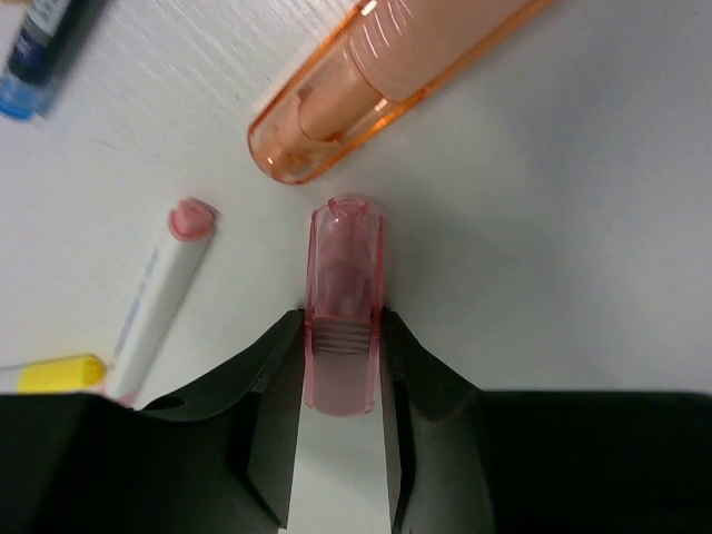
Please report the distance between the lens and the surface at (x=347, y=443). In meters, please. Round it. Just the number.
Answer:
0.19
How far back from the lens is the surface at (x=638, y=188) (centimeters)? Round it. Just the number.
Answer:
12
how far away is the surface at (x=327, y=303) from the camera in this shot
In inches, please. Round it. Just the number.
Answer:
5
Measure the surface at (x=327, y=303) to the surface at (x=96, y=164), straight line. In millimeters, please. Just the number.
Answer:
78
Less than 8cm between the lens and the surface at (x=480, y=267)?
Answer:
No
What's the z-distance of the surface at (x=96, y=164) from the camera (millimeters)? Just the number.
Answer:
124
